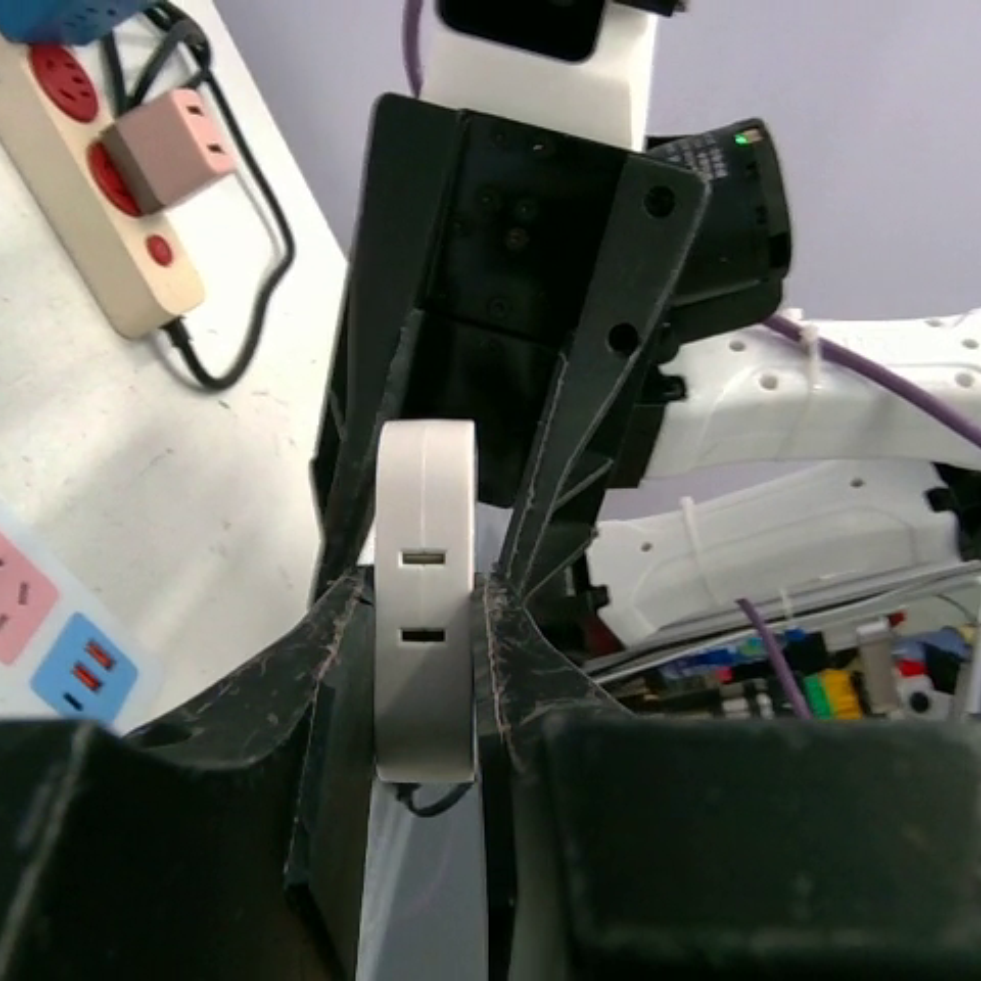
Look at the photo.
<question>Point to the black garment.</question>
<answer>This image doesn't seem to have a black garment in it.</answer>
<question>Give the pixel coordinates of the pink plug.</question>
<answer>(158, 150)</answer>
<question>Any beige strip in view?</question>
<answer>Yes.</answer>
